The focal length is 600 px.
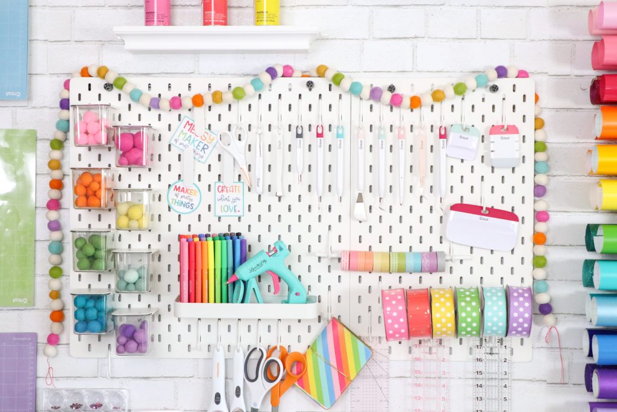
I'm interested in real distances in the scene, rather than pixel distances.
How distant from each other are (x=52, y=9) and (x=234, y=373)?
3.62ft

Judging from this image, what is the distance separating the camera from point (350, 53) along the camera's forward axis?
5.24 ft

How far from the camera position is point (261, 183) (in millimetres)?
1584

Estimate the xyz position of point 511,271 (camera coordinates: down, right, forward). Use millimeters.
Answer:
(172, 531, 1564)

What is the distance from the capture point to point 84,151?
5.30ft

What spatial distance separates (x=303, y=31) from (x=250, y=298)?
688 mm

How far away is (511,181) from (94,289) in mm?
1146

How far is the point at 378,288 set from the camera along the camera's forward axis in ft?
5.19

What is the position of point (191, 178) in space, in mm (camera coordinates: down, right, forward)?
(-73, -312, 1597)

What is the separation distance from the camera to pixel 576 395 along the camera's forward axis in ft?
5.19

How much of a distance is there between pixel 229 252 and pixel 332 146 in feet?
1.28

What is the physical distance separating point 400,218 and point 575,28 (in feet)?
2.23

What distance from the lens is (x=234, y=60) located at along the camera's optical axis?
1.61 meters

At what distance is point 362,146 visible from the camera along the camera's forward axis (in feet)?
5.15

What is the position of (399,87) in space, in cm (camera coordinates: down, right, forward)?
(-31, 24, 158)

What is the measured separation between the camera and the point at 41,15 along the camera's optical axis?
1.64 m

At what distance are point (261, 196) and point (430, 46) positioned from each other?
1.98 feet

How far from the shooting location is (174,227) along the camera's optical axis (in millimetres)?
1604
